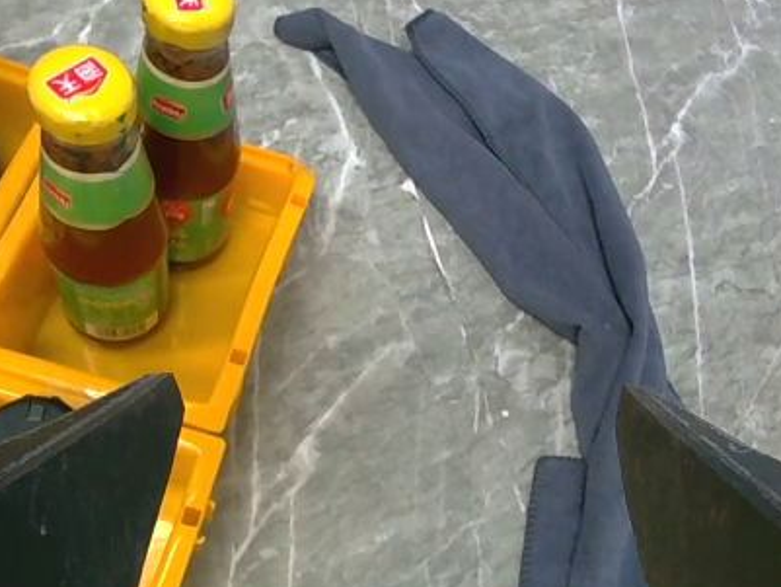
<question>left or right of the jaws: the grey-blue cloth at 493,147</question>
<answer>Right, judging by the image.</answer>
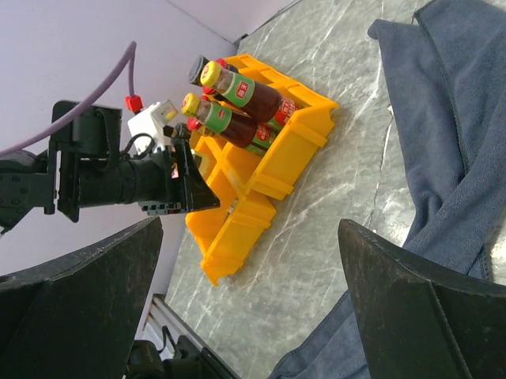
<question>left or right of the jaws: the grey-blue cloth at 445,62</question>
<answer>Right, judging by the image.</answer>
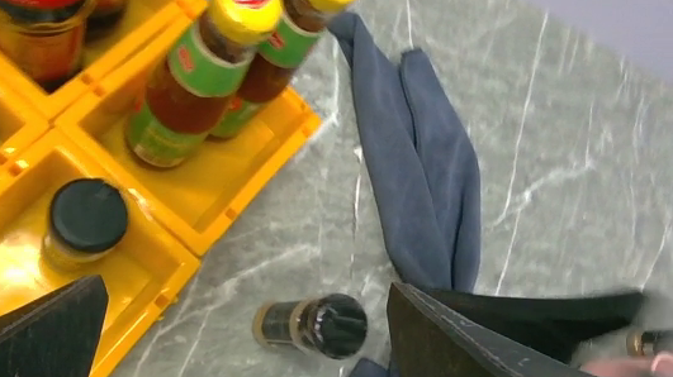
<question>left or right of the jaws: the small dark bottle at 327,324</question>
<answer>Right, judging by the image.</answer>
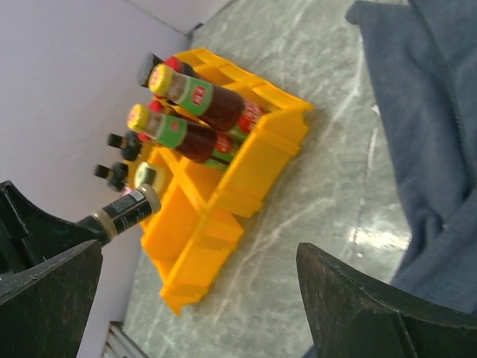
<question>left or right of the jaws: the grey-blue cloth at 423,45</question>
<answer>Right, judging by the image.</answer>
